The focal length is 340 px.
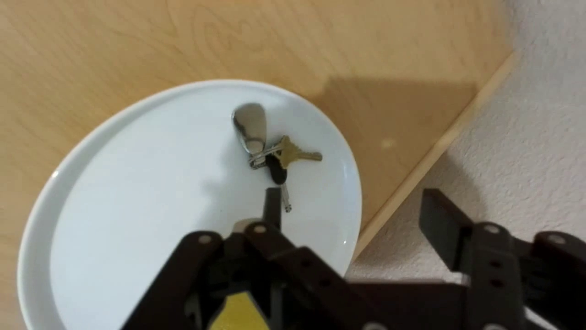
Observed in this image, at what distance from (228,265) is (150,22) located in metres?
0.161

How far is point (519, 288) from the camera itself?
8.6 centimetres

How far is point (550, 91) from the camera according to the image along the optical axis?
0.459m

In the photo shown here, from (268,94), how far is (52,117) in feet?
0.435

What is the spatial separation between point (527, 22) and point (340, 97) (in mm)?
301

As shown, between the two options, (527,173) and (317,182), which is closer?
(317,182)

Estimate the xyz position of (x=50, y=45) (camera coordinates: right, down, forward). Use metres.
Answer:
(-0.130, -0.065, 0.180)

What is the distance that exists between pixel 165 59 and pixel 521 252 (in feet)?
0.685

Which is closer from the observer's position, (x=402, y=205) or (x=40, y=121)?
(x=40, y=121)

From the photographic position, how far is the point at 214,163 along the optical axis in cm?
24.6

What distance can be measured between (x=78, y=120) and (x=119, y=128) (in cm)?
2.2

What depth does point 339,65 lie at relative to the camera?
0.936ft

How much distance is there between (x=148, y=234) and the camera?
23.8cm

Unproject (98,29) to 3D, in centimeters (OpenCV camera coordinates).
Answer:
(-10.9, -7.7, 18.9)

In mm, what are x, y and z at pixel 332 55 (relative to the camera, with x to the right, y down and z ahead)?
(32, -92, 277)

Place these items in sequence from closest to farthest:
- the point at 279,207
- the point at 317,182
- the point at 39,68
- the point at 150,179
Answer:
the point at 279,207, the point at 39,68, the point at 150,179, the point at 317,182

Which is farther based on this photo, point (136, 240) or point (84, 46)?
point (136, 240)

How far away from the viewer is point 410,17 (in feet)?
1.022

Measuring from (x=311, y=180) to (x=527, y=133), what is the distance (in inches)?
14.39

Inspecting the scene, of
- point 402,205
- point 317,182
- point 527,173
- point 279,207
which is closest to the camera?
point 279,207

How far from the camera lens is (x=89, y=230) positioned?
0.710 ft

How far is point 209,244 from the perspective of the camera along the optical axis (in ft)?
0.358

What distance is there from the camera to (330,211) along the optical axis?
12.56 inches
